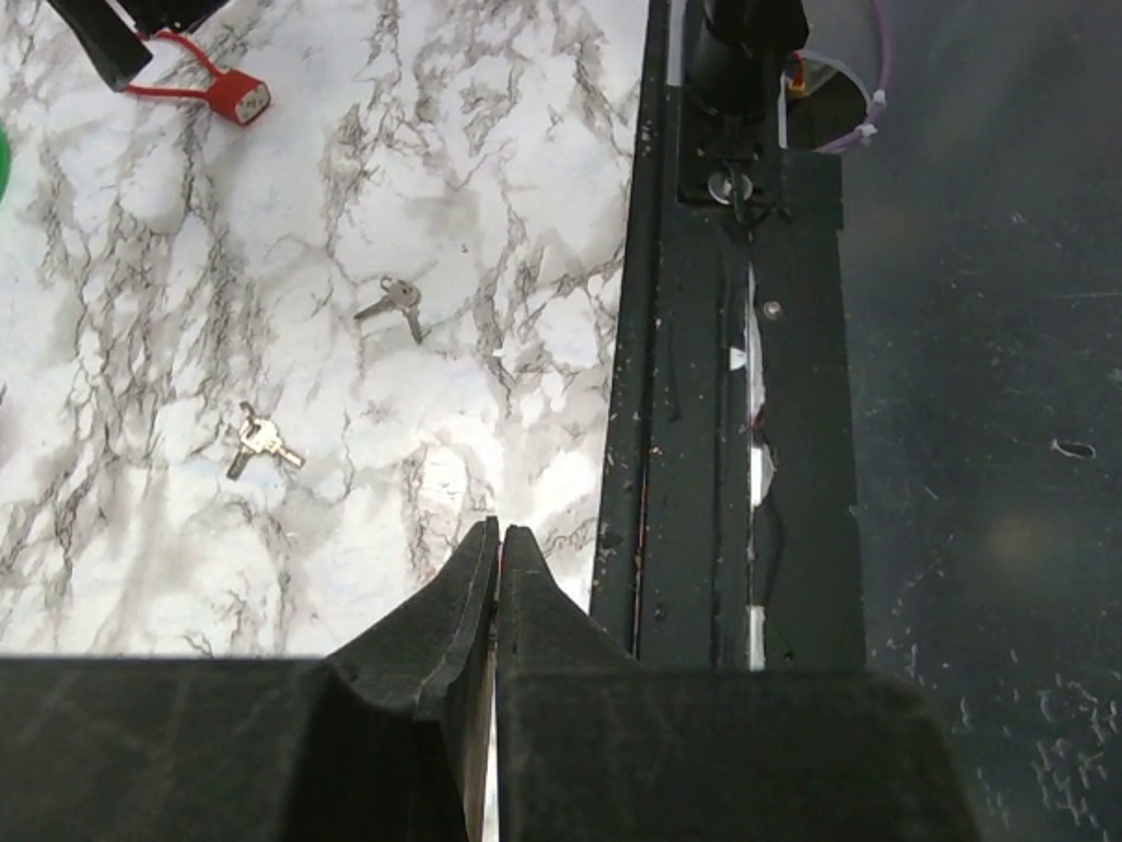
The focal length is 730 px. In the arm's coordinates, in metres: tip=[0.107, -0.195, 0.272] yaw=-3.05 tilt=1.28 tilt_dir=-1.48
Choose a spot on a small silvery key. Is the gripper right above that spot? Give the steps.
Small silvery key: at (258, 434)
Where the gripper would land: (526, 682)
Gap right in the image ~ -0.162 m
Gap up in the image ~ 0.143 m
Image right, in the arm's axes = (cos(yaw), sin(yaw)) = (cos(-3.05), sin(-3.05)) = (-0.996, -0.091)
Image up, in the arm's axes = (-sin(yaw), cos(yaw)) = (0.091, -0.996)
Move = gap right * image right + gap up * image up = -0.162 * (-0.996, -0.091) + 0.143 * (0.091, -0.996) = (0.174, -0.128) m
New position = tip + move = (0.107, -0.195) + (0.174, -0.128) = (0.281, -0.323) m
Distance to move = sqrt(0.174**2 + (-0.128)**2) = 0.216 m
Lined up (within 0.02 m)? 0.216 >= 0.02, so no
